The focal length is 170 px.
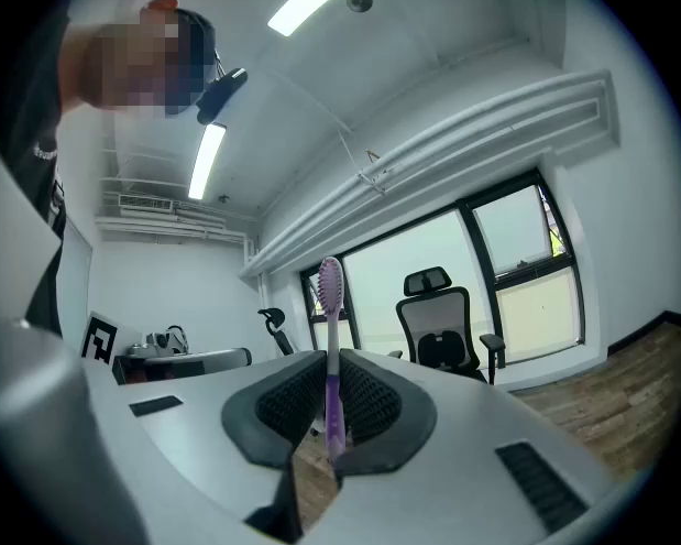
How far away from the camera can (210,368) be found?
113mm

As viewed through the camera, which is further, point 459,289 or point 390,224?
point 390,224

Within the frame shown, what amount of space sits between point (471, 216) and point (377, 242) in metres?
1.123

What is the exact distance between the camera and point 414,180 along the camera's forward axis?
139.0 cm

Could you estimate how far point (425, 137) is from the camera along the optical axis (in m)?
0.897

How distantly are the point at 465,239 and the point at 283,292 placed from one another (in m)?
2.858

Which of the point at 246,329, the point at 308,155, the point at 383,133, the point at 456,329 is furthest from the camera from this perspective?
the point at 246,329

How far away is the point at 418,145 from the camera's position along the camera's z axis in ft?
3.141

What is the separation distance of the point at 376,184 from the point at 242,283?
3008 mm

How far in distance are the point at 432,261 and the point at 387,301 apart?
0.733 meters

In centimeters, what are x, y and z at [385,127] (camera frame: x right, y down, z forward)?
(53.5, -166.6, 150.4)

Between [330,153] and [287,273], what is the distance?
81.36 inches

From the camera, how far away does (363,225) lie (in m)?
1.879

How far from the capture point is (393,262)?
202.7 cm

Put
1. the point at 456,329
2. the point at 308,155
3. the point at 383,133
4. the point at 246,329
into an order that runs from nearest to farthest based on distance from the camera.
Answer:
the point at 456,329, the point at 383,133, the point at 308,155, the point at 246,329

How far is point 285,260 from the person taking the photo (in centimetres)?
284.8

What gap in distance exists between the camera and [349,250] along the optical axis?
239.0 cm

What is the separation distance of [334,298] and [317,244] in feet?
7.605

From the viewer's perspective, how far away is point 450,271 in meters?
1.603

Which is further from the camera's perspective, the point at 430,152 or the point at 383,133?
the point at 383,133

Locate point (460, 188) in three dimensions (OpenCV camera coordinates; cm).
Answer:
(109.3, -74.9, 122.3)

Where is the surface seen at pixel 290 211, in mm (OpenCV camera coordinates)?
(-804, -988, 2533)

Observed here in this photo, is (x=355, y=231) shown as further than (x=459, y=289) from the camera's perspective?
Yes
